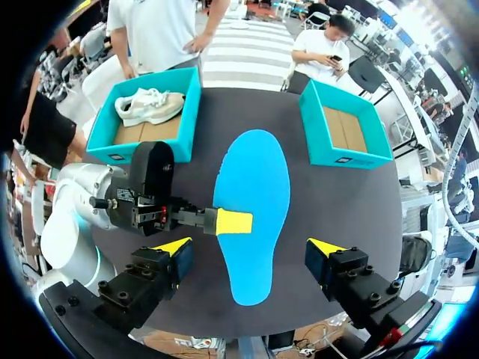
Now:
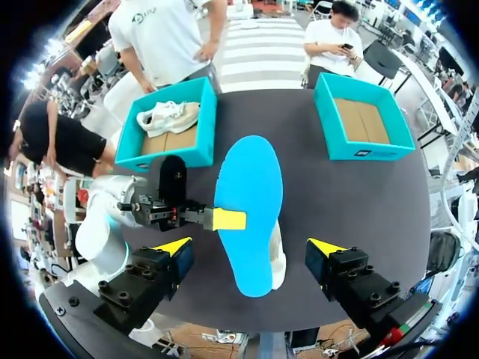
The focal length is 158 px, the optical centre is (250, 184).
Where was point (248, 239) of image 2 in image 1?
[252, 244]
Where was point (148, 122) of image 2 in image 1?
[126, 109]
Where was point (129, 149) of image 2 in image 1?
[103, 137]
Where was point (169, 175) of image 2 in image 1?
[157, 166]
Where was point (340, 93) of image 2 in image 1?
[326, 101]
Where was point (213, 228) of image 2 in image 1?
[216, 232]
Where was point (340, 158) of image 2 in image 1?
[321, 164]
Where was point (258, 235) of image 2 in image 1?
[262, 239]
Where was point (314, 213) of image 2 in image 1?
[294, 216]
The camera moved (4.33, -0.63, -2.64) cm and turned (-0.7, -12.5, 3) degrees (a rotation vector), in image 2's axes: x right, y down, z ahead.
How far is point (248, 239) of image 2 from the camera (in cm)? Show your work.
In image 1: (252, 244)
Lens distortion: small
With the camera's turn undone = (252, 244) rotated by (0.7, 12.5, -3) degrees = (290, 242)
Parallax in x = 290 − 248 = 42 px
Pixels from centre = 290 − 250 = 40 px
Depth = (focal length × move right − pixels from centre × move ahead) / parallax = (158 × 4.33 − 40 × (-2.64)) / 42 = (684.14 − (-105.6)) / 42 = 789.74 / 42 = 18.8 cm
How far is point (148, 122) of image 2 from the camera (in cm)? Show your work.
In image 1: (126, 109)
Lens distortion: too large to triangulate
Estimated depth ≈ 50.5 cm
